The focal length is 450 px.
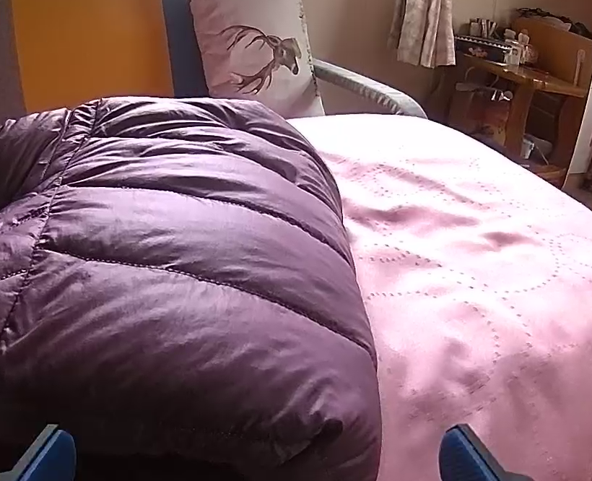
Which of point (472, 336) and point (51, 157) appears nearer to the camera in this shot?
point (51, 157)

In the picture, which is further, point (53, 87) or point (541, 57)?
point (541, 57)

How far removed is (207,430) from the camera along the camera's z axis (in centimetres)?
13.3

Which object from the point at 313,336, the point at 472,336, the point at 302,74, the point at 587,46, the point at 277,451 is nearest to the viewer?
the point at 277,451

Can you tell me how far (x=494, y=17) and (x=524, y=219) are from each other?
1961 millimetres

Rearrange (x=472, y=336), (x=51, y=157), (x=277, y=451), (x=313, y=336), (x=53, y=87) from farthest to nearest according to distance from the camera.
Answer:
(x=53, y=87)
(x=472, y=336)
(x=51, y=157)
(x=313, y=336)
(x=277, y=451)

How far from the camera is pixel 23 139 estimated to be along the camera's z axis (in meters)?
0.243

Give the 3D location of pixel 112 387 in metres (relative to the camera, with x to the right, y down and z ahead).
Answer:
(-0.059, 0.047, 0.129)

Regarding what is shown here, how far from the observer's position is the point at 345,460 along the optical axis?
0.150 meters

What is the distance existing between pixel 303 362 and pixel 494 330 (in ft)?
0.693

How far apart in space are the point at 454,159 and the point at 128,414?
1.876 feet

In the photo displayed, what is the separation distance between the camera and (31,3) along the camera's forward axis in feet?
2.852

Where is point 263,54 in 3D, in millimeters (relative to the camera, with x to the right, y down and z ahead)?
(-74, -480, 1066)

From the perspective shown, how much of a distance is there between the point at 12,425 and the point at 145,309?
65 mm

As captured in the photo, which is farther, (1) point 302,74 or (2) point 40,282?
(1) point 302,74

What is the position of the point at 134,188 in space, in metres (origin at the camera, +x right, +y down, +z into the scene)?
(-0.082, -0.028, 0.217)

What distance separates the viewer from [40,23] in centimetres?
89.3

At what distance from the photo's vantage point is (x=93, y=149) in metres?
0.253

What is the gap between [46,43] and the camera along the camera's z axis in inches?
36.08

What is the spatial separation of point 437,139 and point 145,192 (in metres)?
0.559

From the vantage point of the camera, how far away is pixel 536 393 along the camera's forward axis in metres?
0.268

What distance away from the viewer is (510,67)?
1.658 metres

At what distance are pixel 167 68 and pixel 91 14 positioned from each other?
0.854ft
